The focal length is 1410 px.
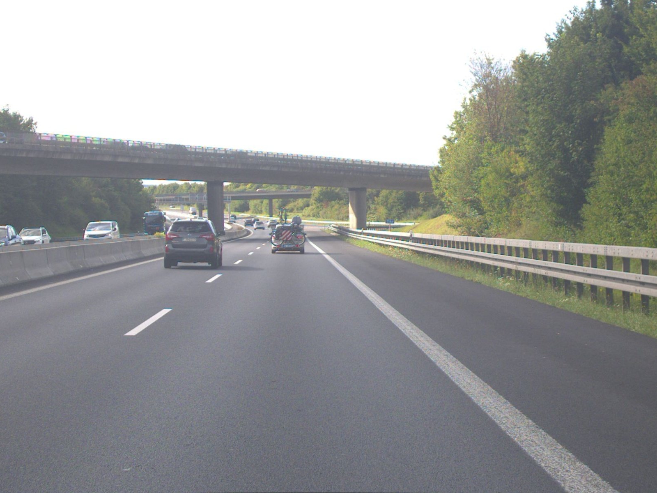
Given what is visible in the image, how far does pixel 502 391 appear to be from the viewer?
1314cm

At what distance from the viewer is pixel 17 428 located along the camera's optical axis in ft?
34.7

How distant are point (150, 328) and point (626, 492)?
12956 mm

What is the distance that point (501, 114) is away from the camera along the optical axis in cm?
7207

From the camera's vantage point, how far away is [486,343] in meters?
18.4

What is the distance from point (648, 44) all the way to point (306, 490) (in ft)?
144

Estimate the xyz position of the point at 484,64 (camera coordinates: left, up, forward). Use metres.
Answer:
(-7.84, 9.11, 70.91)

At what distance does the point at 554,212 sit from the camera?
49319mm

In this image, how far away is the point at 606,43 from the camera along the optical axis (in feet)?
149

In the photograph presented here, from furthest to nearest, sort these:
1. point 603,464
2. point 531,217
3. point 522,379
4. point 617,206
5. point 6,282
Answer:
point 531,217 → point 617,206 → point 6,282 → point 522,379 → point 603,464

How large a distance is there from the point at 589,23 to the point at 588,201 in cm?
1136

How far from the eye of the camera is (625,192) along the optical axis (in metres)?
39.0

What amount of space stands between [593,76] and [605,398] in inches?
1315

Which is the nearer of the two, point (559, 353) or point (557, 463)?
point (557, 463)

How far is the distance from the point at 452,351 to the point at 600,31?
36069mm

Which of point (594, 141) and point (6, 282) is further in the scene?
point (594, 141)

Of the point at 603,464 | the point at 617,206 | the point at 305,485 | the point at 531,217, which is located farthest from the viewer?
the point at 531,217

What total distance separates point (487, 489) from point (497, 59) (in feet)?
211

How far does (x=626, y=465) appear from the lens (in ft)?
30.0

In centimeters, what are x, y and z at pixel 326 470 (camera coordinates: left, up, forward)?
(1, -140, 889)

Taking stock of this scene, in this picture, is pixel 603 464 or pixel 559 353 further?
pixel 559 353

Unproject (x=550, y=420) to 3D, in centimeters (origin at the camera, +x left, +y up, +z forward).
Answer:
(-175, -136, 1116)

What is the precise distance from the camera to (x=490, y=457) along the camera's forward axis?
9356mm
